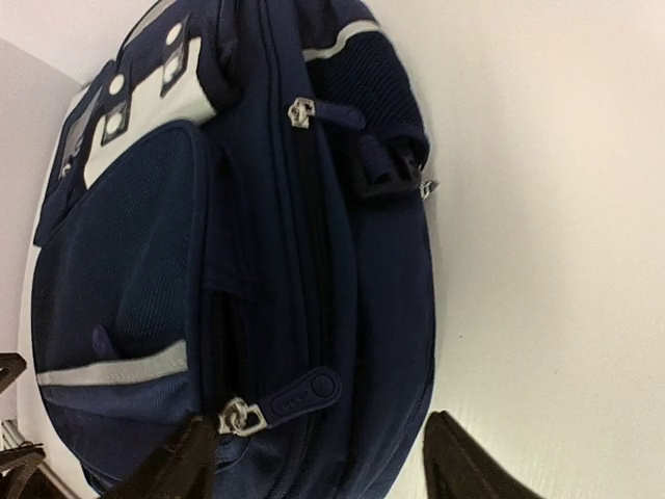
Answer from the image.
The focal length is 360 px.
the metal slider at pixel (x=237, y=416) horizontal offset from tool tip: 3 centimeters to the left
